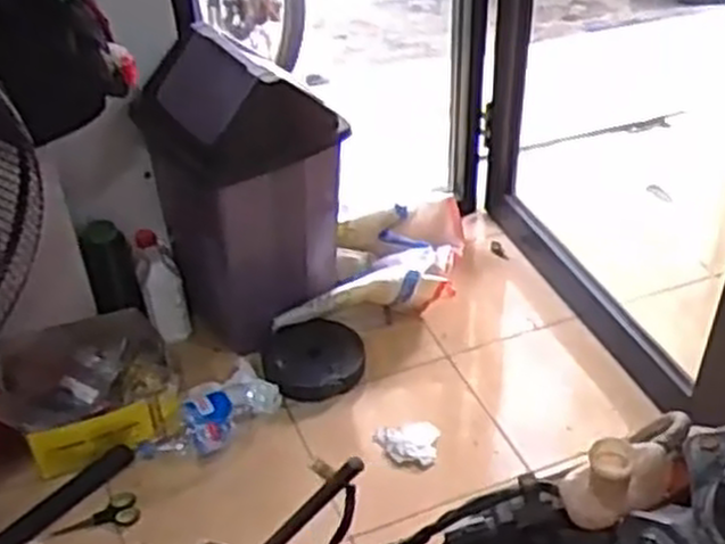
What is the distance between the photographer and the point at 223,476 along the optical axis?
1.468 m

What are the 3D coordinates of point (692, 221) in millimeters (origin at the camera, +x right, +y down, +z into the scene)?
(741, -115, 1973)

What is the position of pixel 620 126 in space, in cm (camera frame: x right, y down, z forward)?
(72.3, -40.6, 249.5)

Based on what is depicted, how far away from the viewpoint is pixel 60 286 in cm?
151.0

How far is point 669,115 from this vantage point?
245.1 cm

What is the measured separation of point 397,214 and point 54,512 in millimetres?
846

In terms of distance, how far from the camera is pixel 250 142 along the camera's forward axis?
1.401m

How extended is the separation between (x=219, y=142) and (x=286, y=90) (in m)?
0.131

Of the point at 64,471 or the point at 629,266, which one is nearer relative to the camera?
the point at 64,471

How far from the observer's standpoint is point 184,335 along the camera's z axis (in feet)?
5.583

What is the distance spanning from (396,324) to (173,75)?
1.970ft

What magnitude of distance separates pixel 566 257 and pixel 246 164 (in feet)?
2.277

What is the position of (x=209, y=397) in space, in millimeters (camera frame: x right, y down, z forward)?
(-244, 203, 1459)

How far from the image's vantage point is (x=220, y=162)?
1386 millimetres

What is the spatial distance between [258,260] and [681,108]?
144.7cm

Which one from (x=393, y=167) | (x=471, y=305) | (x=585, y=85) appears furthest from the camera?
(x=585, y=85)

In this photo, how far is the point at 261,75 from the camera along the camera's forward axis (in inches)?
53.82

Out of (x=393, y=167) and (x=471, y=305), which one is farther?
(x=393, y=167)

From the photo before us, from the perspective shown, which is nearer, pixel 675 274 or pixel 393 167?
pixel 675 274

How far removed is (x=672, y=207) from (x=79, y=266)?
4.227ft

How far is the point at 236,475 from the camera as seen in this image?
1473 millimetres

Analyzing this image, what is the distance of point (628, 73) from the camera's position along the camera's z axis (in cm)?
262.8

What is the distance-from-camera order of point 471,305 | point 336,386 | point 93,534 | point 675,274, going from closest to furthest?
point 93,534 < point 336,386 < point 675,274 < point 471,305
